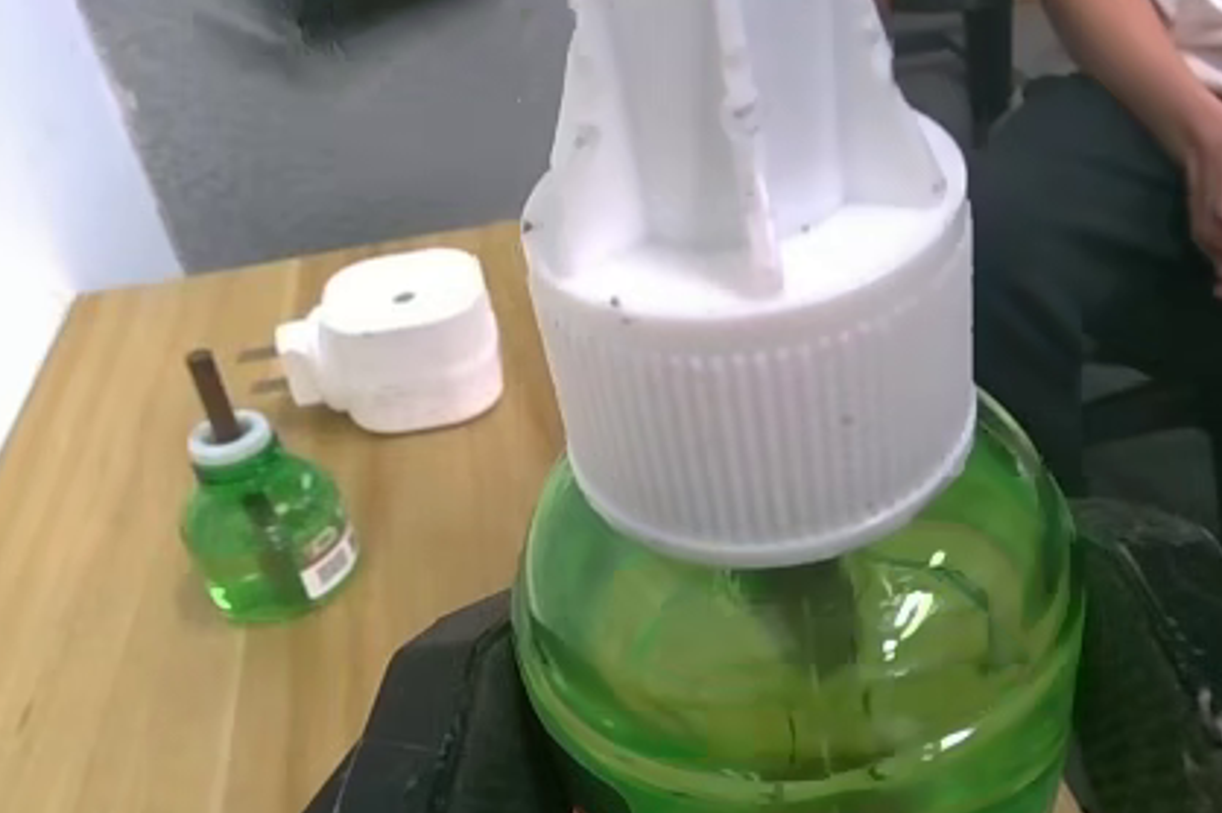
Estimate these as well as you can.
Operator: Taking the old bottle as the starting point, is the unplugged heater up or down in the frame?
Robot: up
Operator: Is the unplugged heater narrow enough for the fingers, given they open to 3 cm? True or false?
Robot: false
